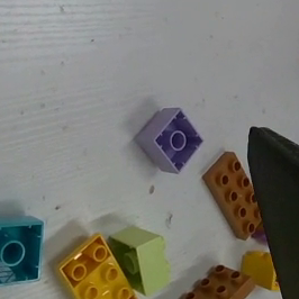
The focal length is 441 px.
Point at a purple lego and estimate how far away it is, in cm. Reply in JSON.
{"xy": [171, 139], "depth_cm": 30.0}
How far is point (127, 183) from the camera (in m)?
0.295
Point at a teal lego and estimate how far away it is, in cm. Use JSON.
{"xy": [8, 250], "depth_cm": 23.2}
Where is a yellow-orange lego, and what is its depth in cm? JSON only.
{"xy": [102, 285], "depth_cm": 25.9}
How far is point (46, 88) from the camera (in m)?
0.267
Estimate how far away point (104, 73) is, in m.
0.290
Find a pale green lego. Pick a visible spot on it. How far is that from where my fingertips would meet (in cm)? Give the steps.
Where the fingertips would meet: pixel (114, 137), depth ≈ 14.9 cm
Pale green lego: pixel (142, 258), depth ≈ 26.2 cm
Ahead = object depth - fingertip depth = 26.2 - 14.9 = 11.3 cm
Right of the fingertips ≈ 1.2 cm
Down from the fingertips ≈ 8.5 cm
Total distance = √(ahead² + right² + down²) = √(11.3² + 1.2² + 8.5²) = 14.2 cm
